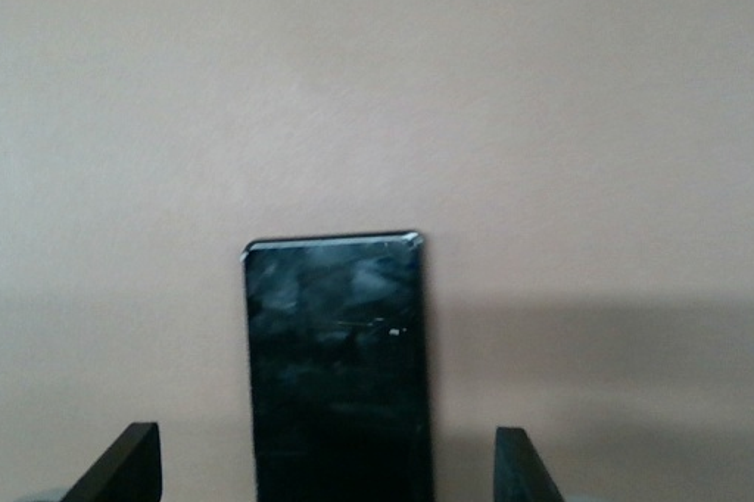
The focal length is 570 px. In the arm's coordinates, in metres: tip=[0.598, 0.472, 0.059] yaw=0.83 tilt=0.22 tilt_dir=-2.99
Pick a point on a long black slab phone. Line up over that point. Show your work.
Long black slab phone: at (337, 408)
Where the gripper would land: (368, 388)
Error right in the picture ≈ -0.012 m
Error up in the picture ≈ -0.009 m
Picture right, in the arm's axes = (cos(yaw), sin(yaw)) = (cos(0.83), sin(0.83)) = (0.675, 0.738)
Picture up, in the arm's axes = (-sin(yaw), cos(yaw)) = (-0.738, 0.675)
Move = error right × picture right + error up × picture up = -0.012 × (0.675, 0.738) + (-0.009) × (-0.738, 0.675) = (-0.001, -0.015) m
Target = tip + move = (0.598, 0.472) + (-0.001, -0.015) = (0.597, 0.457) m
Length of the move = √((-0.001)² + (-0.015)²) = 0.015 m
Lined up already (within 0.02 m)? 0.015 < 0.02, so yes
